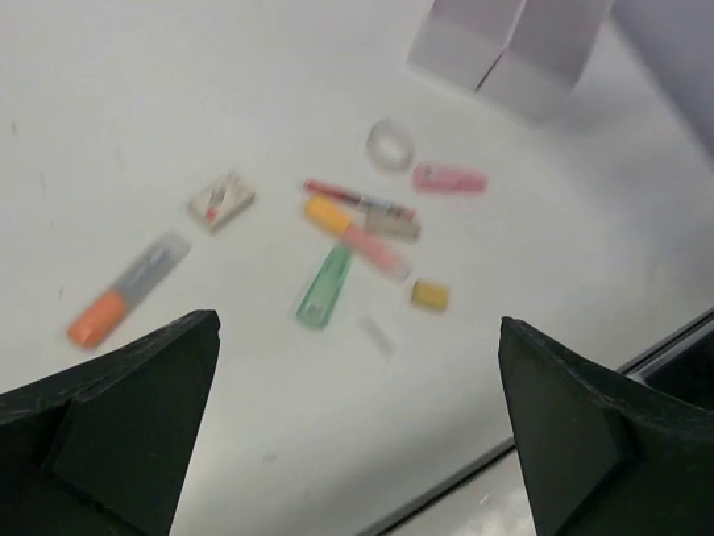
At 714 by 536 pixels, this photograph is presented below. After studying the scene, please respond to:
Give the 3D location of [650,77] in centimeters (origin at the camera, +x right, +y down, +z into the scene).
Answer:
(43.4, -28.3, 74.2)

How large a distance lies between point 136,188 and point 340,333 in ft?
0.732

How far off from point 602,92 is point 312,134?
1.408 feet

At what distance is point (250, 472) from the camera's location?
404 mm

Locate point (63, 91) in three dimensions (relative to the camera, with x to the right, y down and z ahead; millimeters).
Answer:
(-270, -163, 484)

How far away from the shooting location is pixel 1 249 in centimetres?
41.8

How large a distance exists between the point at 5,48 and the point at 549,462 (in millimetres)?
580

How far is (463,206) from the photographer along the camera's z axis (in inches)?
21.92

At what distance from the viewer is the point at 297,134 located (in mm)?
534

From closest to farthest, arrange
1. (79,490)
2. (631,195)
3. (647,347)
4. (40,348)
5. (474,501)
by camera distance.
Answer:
(79,490) → (40,348) → (474,501) → (647,347) → (631,195)

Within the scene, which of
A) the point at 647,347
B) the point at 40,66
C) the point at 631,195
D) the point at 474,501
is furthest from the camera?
the point at 631,195

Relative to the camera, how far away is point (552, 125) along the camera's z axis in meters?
0.644

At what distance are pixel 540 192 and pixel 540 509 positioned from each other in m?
0.535

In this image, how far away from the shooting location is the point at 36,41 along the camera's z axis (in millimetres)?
496

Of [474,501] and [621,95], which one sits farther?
[621,95]

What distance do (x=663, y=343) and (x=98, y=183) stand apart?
23.59 inches

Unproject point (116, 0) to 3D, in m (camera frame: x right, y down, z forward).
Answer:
(-0.248, -0.276, 0.538)

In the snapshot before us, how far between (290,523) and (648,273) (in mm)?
481

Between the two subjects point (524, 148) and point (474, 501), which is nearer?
point (474, 501)

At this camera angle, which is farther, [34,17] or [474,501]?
[34,17]

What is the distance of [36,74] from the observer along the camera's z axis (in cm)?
48.3

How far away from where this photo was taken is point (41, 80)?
48.2 centimetres

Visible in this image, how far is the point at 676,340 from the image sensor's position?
1.867 ft
